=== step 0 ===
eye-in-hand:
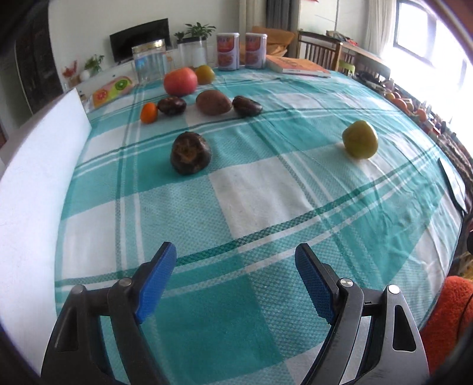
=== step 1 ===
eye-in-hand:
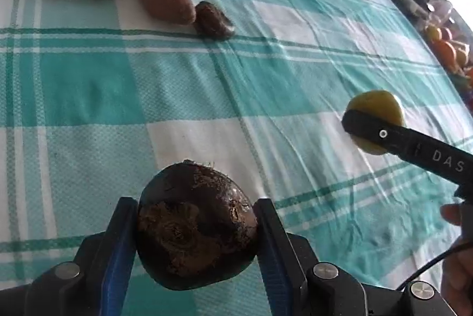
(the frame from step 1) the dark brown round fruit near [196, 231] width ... 4 centimetres.
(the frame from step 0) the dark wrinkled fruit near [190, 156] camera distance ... 17 centimetres.
